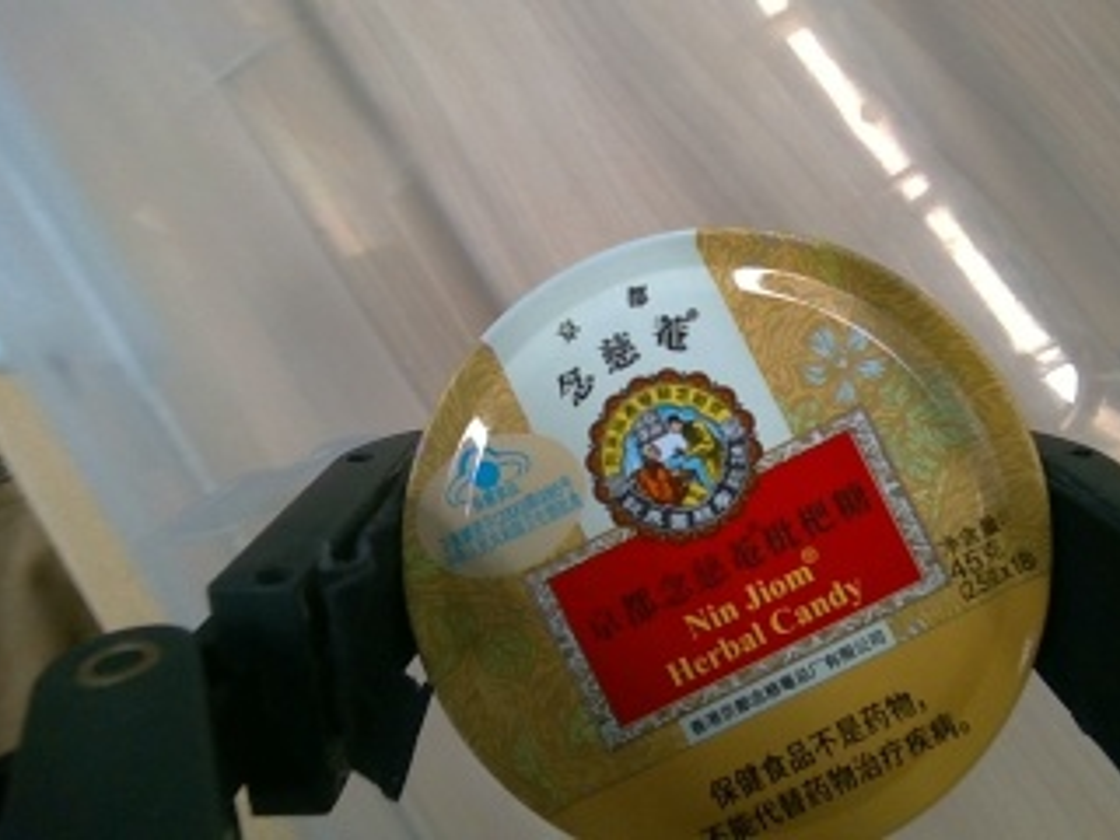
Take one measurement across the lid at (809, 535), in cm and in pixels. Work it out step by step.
True size ≈ 6.5 cm
Edge pixels: (407, 535), (1048, 535)
Size in pixels = 1048 − 407 = 641 px
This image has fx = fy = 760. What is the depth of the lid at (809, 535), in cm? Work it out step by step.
Distance from the camera = focal length × true size ÷ size in pixels = 760 × 6.5 ÷ 641 = 7.7 cm
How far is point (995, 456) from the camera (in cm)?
7.6
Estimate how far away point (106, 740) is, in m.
0.052
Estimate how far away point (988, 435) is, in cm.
7.6
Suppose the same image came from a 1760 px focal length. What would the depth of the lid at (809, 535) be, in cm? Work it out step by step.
Distance from the camera = focal length × true size ÷ size in pixels = 1760 × 6.5 ÷ 641 = 17.8 cm
